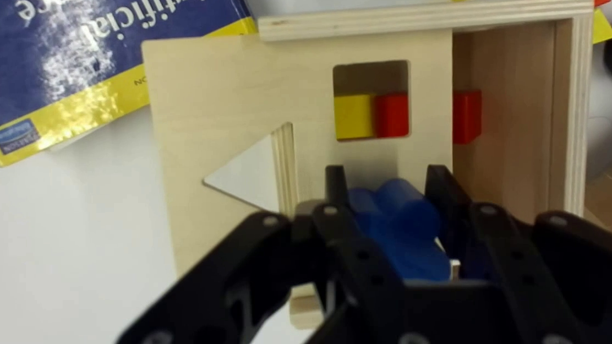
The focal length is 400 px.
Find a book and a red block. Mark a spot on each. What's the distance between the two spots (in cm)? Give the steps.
Book: at (61, 7), depth ≈ 24.2 cm
Red block: at (468, 98), depth ≈ 24.2 cm
Difference across the image ≈ 24.9 cm
Depth difference = 24.2 - 24.2 = 0.0 cm
Straight-line distance = sqrt(difference across the image^2 + depth difference^2) = sqrt(24.9^2 + 0.0^2) = 24.9 cm
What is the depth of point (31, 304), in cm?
33.1
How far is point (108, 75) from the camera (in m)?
0.250
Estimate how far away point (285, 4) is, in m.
0.299
